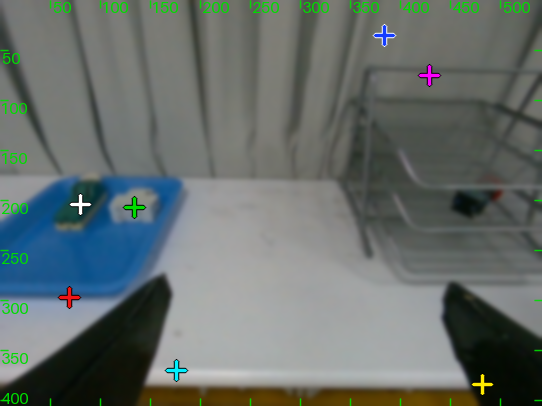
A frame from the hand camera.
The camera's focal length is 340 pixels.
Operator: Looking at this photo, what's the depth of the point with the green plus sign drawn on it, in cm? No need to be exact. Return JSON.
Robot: {"result_cm": 58}
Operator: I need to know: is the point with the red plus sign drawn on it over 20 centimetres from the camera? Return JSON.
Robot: {"result": true}
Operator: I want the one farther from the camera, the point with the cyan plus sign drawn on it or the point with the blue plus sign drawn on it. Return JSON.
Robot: {"result": "point with the blue plus sign drawn on it"}
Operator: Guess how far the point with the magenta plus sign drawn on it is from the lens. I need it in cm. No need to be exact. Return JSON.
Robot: {"result_cm": 61}
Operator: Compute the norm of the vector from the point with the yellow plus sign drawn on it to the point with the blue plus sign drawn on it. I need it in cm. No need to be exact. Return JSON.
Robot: {"result_cm": 62}
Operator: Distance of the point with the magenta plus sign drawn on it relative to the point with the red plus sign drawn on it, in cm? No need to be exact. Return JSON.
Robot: {"result_cm": 68}
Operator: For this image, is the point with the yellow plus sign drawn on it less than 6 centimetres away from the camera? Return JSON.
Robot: {"result": false}
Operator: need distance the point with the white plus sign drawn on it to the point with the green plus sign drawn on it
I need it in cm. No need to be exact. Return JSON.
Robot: {"result_cm": 10}
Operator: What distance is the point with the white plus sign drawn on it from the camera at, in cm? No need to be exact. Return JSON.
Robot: {"result_cm": 59}
